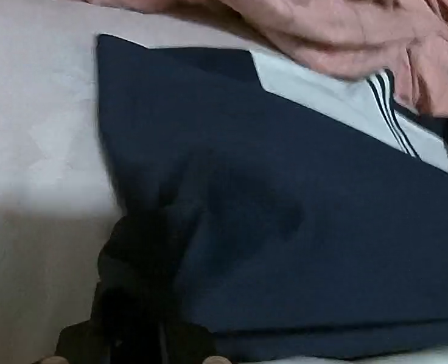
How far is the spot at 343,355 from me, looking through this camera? 5.7 inches.
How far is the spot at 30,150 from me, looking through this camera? 6.0 inches.
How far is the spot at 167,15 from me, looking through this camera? 12.6 inches.
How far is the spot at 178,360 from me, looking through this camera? 3.2 inches.
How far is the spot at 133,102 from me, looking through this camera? 7.6 inches.
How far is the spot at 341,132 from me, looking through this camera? 10.5 inches.
